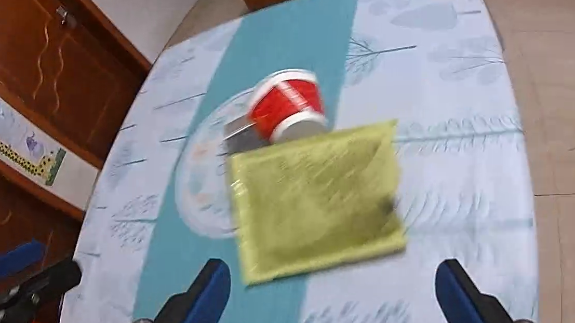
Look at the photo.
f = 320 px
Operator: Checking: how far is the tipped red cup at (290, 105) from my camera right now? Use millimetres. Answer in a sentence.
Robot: The tipped red cup at (290, 105) sits 281 millimetres from the camera.
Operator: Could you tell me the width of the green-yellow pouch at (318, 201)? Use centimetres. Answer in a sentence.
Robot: Width-wise, the green-yellow pouch at (318, 201) comes in at 10.7 centimetres.
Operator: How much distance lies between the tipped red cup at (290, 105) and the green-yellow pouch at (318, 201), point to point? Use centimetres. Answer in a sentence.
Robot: Measured point to point, the tipped red cup at (290, 105) and the green-yellow pouch at (318, 201) are 9.7 centimetres apart.
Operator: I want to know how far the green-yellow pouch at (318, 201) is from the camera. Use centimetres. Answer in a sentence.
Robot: The distance from the camera to the green-yellow pouch at (318, 201) is 23.8 centimetres.
